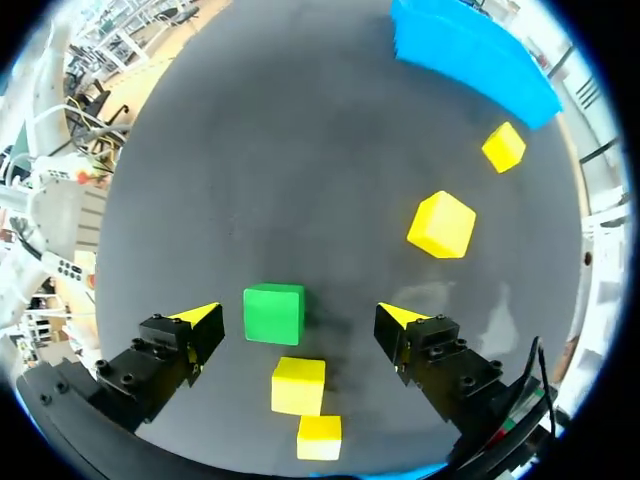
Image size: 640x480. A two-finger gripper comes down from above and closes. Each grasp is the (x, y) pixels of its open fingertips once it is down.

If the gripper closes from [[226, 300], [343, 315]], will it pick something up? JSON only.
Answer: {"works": true}

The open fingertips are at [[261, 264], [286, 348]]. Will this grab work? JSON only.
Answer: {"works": true}

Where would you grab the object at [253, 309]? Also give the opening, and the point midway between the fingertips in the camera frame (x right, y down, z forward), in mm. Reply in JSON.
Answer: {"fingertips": [[242, 303], [323, 309]], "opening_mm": 52, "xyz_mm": [-16, 46, 123]}

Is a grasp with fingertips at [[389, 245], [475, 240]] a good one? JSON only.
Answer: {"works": true}

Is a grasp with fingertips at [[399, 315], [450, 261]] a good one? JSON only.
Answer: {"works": false, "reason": "finger_hits_object"}

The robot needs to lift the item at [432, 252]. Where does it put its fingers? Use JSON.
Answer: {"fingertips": [[409, 276], [441, 178]]}

